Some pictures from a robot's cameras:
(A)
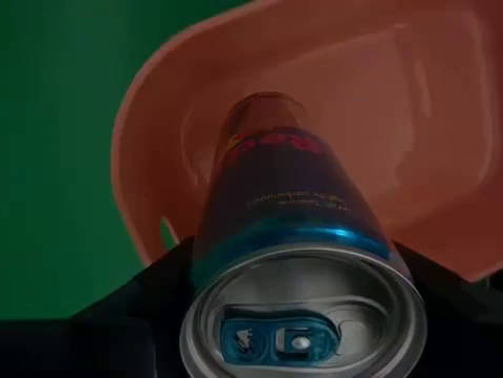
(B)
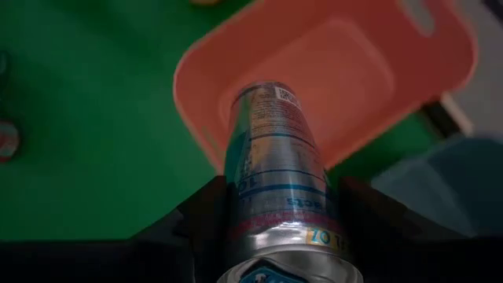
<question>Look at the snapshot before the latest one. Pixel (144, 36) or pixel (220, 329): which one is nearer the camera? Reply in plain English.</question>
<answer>When pixel (144, 36) and pixel (220, 329) are compared by distance to the camera, the closer is pixel (220, 329).</answer>
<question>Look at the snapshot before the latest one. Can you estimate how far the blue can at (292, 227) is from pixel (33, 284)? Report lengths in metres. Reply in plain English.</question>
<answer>In the real scene, pixel (33, 284) and the blue can at (292, 227) are separated by 0.240 m, point to point.</answer>
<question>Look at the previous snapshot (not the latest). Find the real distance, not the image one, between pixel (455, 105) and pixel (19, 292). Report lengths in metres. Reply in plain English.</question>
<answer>The estimated distance from pixel (19, 292) to pixel (455, 105) is 0.347 m.</answer>
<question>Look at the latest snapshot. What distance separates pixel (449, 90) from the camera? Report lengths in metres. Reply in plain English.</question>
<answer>The distance from the camera to pixel (449, 90) comes out to 0.271 m.</answer>
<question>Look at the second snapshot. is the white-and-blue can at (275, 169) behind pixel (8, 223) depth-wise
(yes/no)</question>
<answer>No</answer>
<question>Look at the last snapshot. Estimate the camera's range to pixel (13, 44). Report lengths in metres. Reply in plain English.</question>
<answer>Pixel (13, 44) is at a depth of 0.411 m.</answer>
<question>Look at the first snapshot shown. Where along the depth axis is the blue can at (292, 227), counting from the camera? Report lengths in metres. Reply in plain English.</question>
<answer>The camera sees the blue can at (292, 227) at a depth of 0.064 m.</answer>
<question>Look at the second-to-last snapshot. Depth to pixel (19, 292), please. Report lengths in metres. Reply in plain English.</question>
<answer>In camera coordinates, pixel (19, 292) has a depth of 0.233 m.</answer>
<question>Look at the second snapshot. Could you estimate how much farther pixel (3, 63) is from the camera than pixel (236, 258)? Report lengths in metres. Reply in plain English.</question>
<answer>Compared with pixel (236, 258), pixel (3, 63) is farther from the lens by 0.332 m.</answer>
